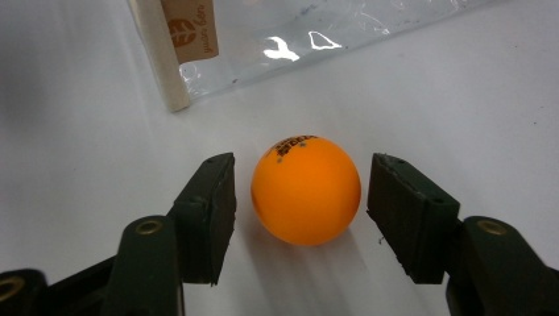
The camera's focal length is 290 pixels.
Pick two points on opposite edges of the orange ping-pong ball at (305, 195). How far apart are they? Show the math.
True size ≈ 3.7 cm
Endpoints: (305, 136), (305, 245)
Size in the image = 245 - 136 = 109 px
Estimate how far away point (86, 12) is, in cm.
16.1
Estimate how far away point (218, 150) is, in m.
0.132
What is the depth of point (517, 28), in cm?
16.3
